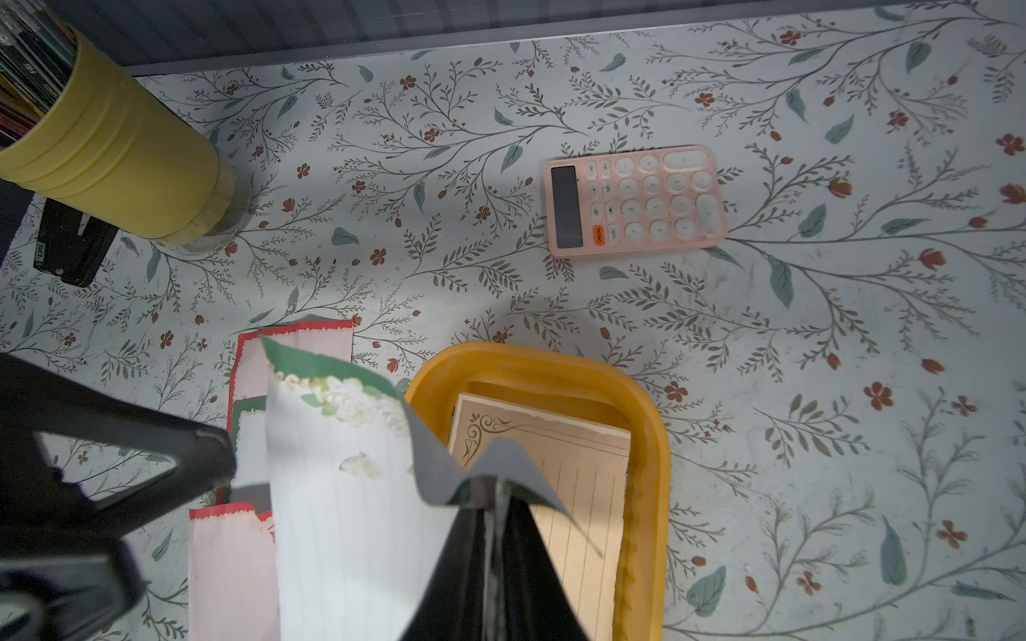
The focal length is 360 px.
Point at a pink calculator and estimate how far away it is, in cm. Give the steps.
Pixel: (637, 199)
Endpoints: (546, 208), (721, 195)
Span in pixels = √((721 − 546)² + (208 − 195)²) = 175 px
Physical span ≈ 14.4 cm
Distance from the camera = focal length × physical span / span in pixels = 360 × 14.4 / 175 = 29.6 cm
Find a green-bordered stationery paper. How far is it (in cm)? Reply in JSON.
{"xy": [344, 500], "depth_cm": 11.7}
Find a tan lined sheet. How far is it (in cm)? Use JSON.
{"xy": [578, 471], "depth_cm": 25.6}
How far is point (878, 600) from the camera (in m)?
0.222
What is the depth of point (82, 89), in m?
0.246
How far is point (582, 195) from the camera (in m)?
0.311
